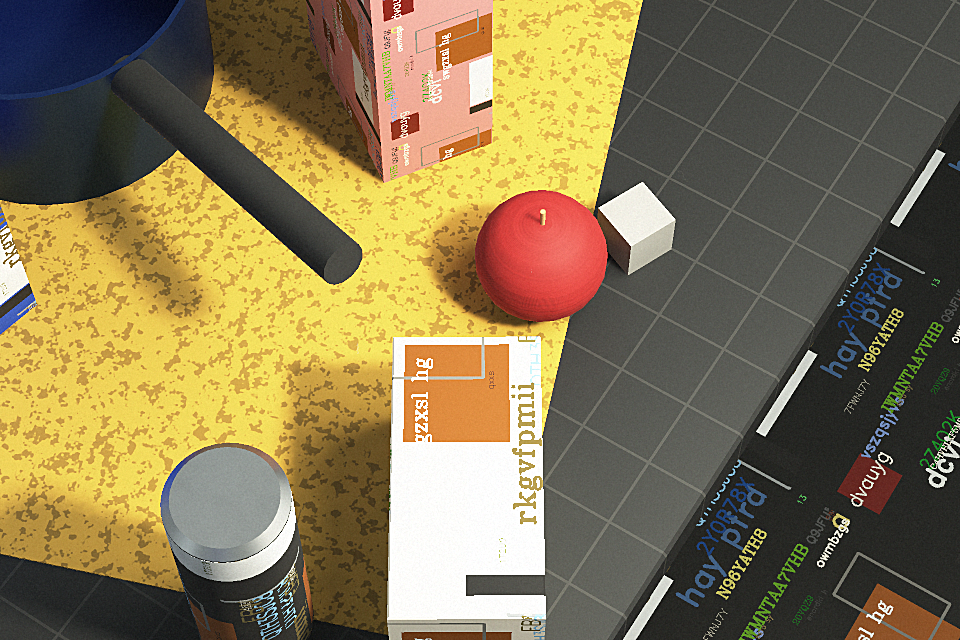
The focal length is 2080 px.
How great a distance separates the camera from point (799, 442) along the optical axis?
6.713 ft

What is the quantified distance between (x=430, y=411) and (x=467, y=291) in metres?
0.135

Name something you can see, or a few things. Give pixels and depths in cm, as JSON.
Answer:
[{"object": "can", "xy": [237, 545], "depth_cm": 82.5}]

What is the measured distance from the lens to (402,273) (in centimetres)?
104.5

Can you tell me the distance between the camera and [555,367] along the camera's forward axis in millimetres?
1018

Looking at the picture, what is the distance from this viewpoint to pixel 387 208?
3.493 ft

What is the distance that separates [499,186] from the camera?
1071 millimetres

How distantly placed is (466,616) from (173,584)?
0.165 metres

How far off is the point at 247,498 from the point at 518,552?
0.403 feet

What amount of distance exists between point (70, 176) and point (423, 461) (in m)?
0.266

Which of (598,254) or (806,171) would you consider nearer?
(598,254)

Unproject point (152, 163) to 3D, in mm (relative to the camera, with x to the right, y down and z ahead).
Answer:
(-169, -81, 1071)

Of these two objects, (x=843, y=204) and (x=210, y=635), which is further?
(x=843, y=204)

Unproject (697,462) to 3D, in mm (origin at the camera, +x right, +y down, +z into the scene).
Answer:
(104, 68, 993)

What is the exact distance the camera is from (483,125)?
106.6cm

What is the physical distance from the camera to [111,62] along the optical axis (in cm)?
110.6

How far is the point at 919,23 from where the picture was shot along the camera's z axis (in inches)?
44.27

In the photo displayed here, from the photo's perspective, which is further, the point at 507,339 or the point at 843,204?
the point at 843,204
